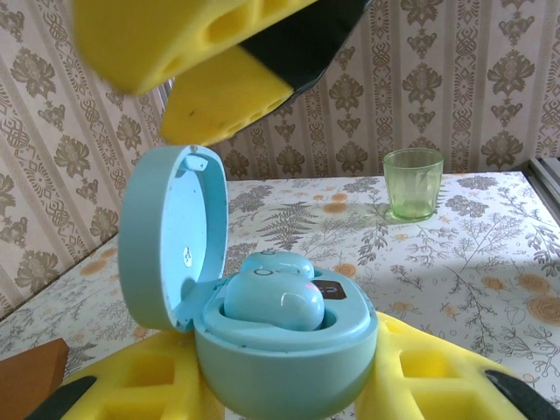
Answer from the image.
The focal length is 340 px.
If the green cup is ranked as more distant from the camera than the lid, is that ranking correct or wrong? Correct
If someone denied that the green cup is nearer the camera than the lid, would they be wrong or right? Right
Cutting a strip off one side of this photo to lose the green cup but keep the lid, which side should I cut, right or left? Right
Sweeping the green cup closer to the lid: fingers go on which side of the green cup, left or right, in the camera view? Right
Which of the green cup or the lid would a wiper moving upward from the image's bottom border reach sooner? The lid
